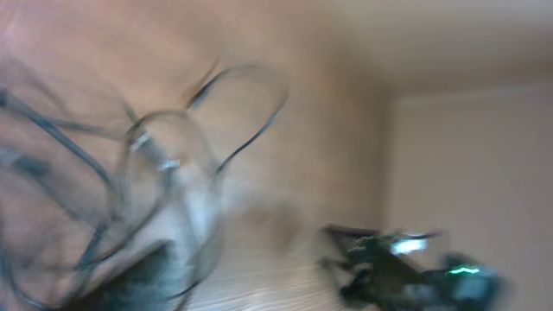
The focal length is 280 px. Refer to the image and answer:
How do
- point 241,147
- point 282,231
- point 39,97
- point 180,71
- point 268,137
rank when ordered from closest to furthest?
point 39,97, point 180,71, point 241,147, point 268,137, point 282,231

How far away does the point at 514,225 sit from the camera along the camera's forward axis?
686 millimetres

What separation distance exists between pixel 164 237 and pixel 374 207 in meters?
0.579

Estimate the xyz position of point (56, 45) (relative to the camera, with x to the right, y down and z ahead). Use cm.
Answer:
(-17.3, -8.7, 21.7)

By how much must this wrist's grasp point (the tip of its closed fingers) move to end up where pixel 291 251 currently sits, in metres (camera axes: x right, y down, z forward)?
(0.025, 0.121, 0.359)

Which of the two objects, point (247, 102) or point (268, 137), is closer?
point (247, 102)

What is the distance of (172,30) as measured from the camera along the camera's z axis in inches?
11.48

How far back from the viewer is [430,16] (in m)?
0.574

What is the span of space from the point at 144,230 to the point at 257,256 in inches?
6.78

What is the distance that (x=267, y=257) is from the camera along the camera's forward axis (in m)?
0.410

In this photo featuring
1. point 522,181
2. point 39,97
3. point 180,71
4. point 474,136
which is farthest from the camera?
point 474,136

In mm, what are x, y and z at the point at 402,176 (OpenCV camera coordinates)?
(389, 63, 868)

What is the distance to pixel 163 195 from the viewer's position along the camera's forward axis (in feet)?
0.938

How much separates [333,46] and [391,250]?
0.396 meters

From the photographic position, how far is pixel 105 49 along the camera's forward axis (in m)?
0.244

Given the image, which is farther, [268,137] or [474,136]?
[474,136]

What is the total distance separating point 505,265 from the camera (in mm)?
683

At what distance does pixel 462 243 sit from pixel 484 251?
49mm

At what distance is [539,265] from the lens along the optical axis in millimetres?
647

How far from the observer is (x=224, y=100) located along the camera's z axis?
13.63 inches

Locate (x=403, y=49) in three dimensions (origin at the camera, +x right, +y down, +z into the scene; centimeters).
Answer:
(31.1, -26.3, 68.8)

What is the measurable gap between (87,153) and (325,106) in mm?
403

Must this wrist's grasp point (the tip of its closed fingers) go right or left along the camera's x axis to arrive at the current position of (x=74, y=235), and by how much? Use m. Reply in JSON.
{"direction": "left", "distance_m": 0.164}

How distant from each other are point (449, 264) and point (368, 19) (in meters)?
0.504

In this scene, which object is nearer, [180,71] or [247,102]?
[180,71]

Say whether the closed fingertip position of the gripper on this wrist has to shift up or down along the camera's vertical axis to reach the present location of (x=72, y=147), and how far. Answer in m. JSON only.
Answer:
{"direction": "up", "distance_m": 0.041}

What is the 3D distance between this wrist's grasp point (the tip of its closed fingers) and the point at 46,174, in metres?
0.212
